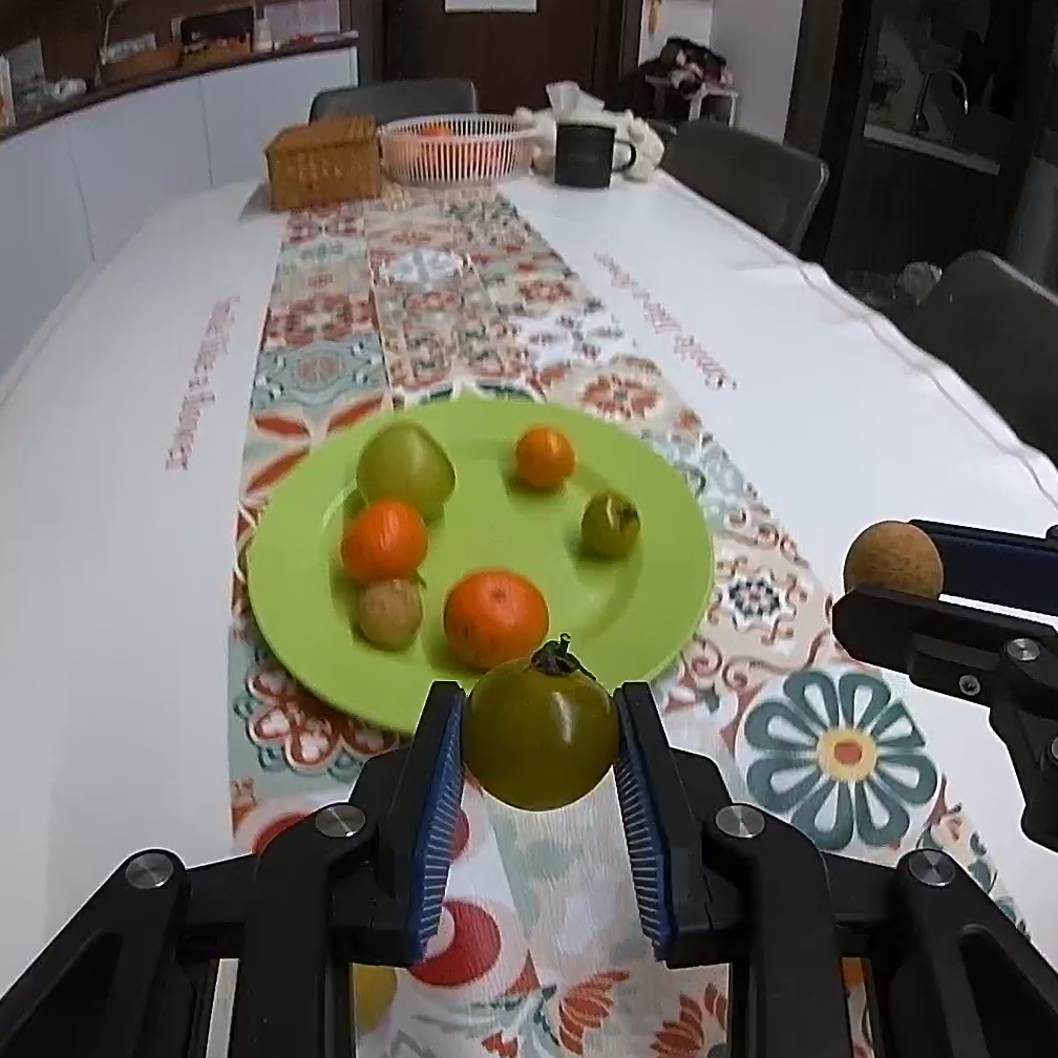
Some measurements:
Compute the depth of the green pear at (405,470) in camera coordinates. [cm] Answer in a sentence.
Looking through the camera, the green pear at (405,470) is about 29.4cm away.
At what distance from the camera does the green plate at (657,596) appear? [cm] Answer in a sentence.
In camera coordinates, the green plate at (657,596) has a depth of 28.0cm.
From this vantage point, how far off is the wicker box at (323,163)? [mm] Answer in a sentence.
From the viewpoint of this photo, the wicker box at (323,163) is 728mm away.
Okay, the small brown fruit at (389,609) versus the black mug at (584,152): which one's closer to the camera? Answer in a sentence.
Comparing the small brown fruit at (389,609) with the black mug at (584,152), the nearer to the camera is the small brown fruit.
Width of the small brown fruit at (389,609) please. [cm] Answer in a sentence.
The span of the small brown fruit at (389,609) from edge to edge is 2.9cm.
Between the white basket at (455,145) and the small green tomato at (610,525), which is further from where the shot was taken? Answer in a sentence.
Of the small green tomato at (610,525) and the white basket at (455,145), the camera is farther from the white basket.
